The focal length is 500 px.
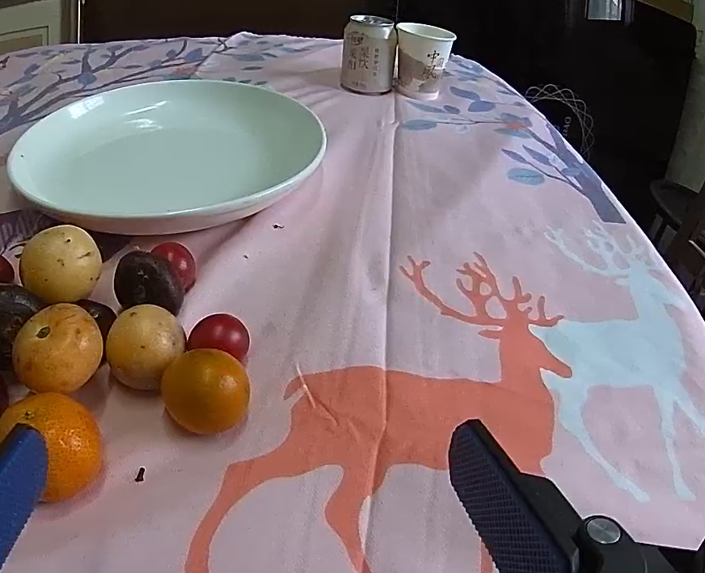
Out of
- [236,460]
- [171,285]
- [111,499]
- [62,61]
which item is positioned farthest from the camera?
[62,61]

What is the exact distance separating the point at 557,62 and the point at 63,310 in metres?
1.383

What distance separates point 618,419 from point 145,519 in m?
0.240

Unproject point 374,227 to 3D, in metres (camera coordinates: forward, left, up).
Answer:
(0.347, -0.016, 0.041)

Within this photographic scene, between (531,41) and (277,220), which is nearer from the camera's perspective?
(277,220)

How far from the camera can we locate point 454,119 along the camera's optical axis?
522 mm

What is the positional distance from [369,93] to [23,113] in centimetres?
41.3

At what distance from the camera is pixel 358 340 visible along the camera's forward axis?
10.35 inches

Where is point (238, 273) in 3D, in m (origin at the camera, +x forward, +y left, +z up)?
(0.295, 0.068, 0.008)

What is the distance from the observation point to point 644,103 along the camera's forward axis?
1262 millimetres

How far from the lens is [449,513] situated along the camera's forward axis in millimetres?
191

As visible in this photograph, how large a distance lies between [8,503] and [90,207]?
0.962 ft

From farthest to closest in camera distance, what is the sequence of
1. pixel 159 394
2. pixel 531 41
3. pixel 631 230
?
pixel 531 41
pixel 631 230
pixel 159 394

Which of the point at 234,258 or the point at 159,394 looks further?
the point at 234,258

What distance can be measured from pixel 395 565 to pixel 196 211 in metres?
0.217

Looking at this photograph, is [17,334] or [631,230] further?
[631,230]

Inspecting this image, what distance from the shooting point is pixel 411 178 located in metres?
0.409

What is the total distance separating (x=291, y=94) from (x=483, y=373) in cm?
42.1

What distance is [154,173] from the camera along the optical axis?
1.204 feet

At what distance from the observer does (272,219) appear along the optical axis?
341 mm

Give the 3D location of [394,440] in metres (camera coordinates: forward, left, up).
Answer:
(0.217, -0.021, -0.068)

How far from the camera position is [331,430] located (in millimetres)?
217

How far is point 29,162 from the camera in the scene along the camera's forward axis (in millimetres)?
328
